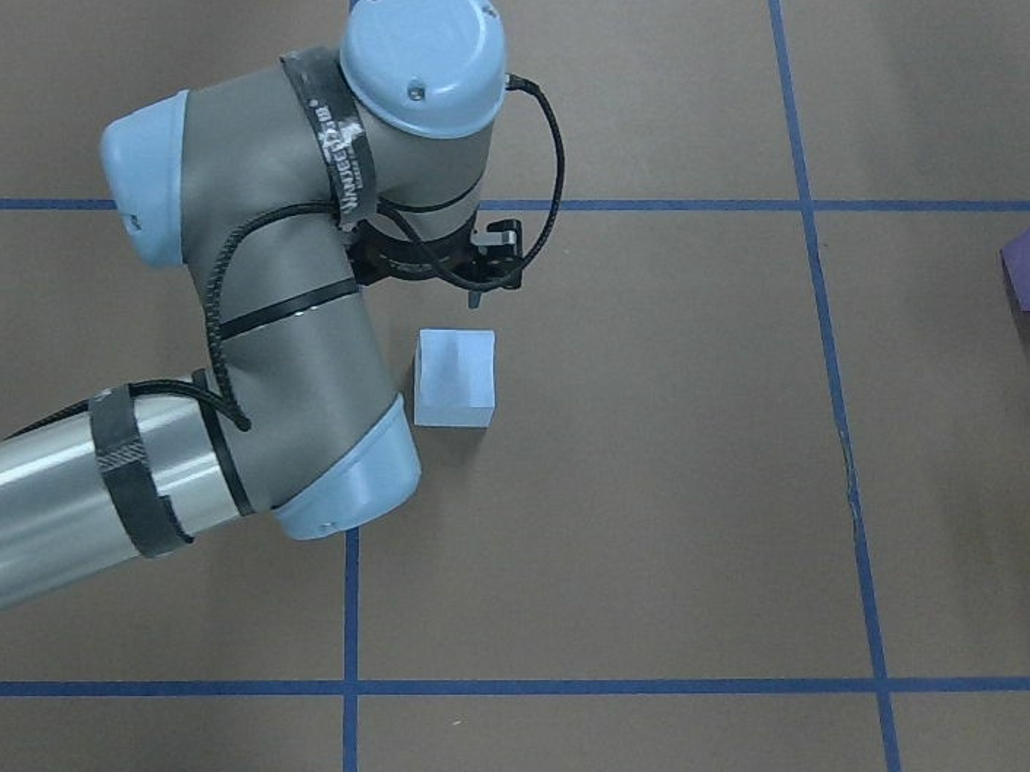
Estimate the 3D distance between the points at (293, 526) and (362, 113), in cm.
19.6
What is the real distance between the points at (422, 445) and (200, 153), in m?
0.419
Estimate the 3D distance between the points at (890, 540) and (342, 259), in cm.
55.8
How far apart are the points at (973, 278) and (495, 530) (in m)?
0.479
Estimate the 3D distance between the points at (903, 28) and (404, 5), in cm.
72.1
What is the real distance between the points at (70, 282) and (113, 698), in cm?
33.8
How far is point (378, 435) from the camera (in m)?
0.476
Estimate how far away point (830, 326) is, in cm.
86.1
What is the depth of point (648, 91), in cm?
94.2
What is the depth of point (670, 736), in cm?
74.9
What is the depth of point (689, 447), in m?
0.825
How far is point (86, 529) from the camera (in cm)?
45.6
